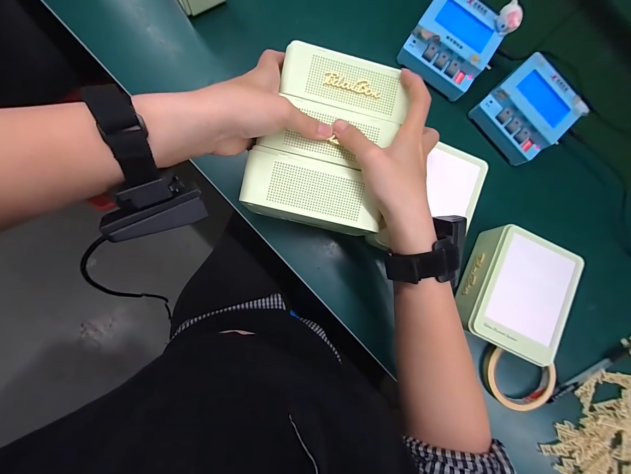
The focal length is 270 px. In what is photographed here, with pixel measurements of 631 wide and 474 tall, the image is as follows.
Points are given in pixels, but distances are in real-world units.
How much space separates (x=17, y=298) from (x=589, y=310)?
64.18 inches

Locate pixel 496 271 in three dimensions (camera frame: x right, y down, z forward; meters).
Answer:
(0.210, 0.040, 0.319)

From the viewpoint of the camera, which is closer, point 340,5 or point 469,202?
point 469,202

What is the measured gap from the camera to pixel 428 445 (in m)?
0.239

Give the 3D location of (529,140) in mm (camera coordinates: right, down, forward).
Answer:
(285, -129, 365)

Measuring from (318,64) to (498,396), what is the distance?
17.77 inches

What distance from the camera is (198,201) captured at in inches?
8.46

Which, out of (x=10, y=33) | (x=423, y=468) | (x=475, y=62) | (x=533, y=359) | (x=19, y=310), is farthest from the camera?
(x=19, y=310)

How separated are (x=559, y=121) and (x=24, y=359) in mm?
1628

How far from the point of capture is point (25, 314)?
102.5 cm

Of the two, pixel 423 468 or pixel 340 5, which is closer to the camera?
pixel 423 468

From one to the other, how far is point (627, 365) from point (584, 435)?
0.390ft

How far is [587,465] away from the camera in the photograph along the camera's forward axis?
14.66 inches

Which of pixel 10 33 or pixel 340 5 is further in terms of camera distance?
pixel 10 33

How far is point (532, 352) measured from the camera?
1.027ft

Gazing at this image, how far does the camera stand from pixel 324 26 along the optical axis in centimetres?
37.7

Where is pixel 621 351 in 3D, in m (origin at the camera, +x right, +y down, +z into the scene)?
(0.439, 0.164, 0.393)

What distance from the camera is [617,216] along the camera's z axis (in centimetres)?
39.6

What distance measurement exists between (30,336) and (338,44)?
4.649ft

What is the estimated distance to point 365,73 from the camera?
264mm

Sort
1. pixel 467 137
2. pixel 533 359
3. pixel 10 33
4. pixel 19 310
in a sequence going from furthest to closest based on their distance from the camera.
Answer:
pixel 19 310 → pixel 10 33 → pixel 467 137 → pixel 533 359

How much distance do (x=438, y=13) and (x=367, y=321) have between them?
1.318 feet

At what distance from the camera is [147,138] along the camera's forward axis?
0.186m
